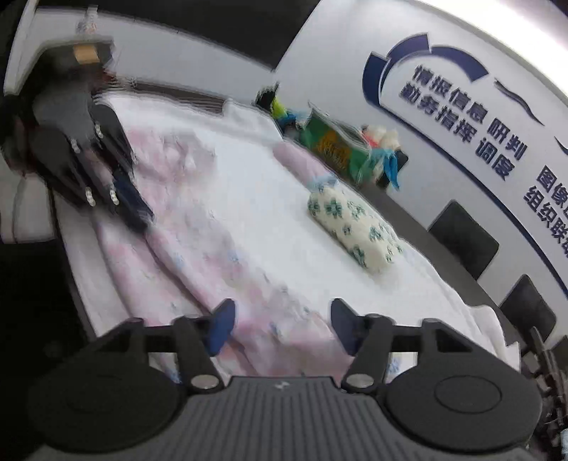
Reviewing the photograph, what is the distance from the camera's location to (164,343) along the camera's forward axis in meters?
0.077

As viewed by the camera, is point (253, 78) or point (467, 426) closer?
point (467, 426)

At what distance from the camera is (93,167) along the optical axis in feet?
0.568

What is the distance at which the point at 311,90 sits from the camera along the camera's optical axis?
2750 millimetres

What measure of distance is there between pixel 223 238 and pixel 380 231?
10.44 inches

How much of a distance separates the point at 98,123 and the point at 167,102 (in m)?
0.389

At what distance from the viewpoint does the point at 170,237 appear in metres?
0.239

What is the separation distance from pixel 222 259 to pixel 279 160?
417 millimetres

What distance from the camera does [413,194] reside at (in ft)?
7.832

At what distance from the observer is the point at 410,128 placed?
226.9 cm

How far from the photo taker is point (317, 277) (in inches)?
13.29

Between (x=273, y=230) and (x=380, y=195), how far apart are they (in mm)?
635

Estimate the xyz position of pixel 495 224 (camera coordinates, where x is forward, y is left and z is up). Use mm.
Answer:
(1938, -1985, 160)

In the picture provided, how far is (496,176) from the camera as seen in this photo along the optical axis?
184.5cm

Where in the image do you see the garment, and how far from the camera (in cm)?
(213, 255), 26.0 cm

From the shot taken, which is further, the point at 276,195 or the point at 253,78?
the point at 253,78

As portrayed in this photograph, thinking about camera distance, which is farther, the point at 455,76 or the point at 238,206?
the point at 455,76

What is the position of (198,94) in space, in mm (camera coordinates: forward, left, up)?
(763, 289, 494)
